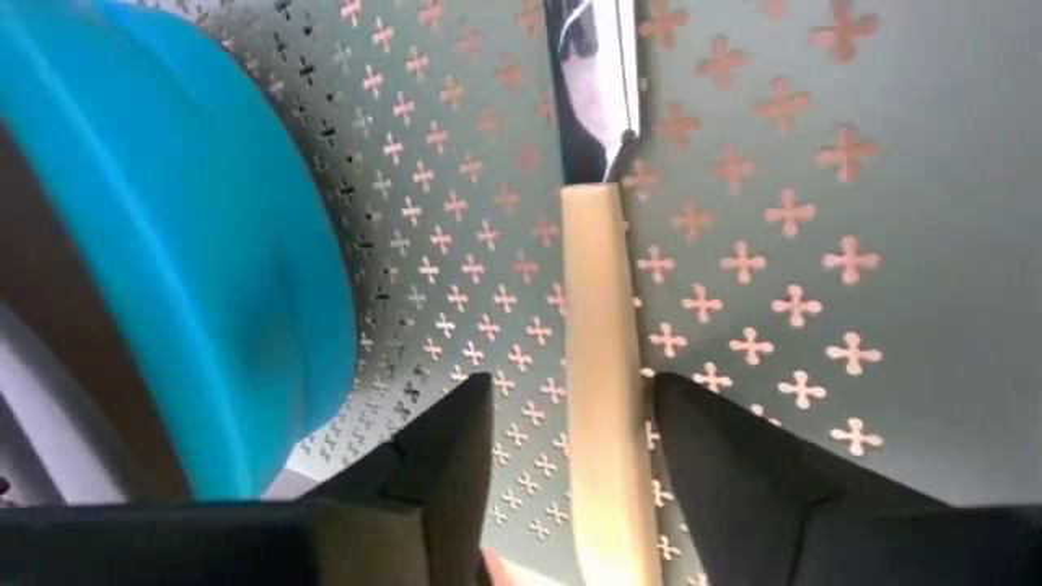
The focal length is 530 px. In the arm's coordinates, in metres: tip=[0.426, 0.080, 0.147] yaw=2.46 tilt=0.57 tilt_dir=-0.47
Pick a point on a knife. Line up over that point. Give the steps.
Knife: pixel (601, 327)
Where the gripper would land: (576, 387)
Error right in the picture ≈ 0.007 m
Error up in the picture ≈ 0.018 m
Picture right, in the arm's axes = (cos(yaw), sin(yaw)) = (cos(2.46), sin(2.46)) = (-0.777, 0.630)
Picture up, in the arm's axes = (-sin(yaw), cos(yaw)) = (-0.630, -0.777)
Move = error right × picture right + error up × picture up = 0.007 × (-0.777, 0.630) + 0.018 × (-0.630, -0.777) = (-0.017, -0.010) m
Target = tip + move = (0.426, 0.080) + (-0.017, -0.010) = (0.409, 0.070) m
Length of the move = √((-0.017)² + (-0.010)²) = 0.01972 m
Lined up before moving (within 0.02 m)? 0.01972 < 0.02, so yes
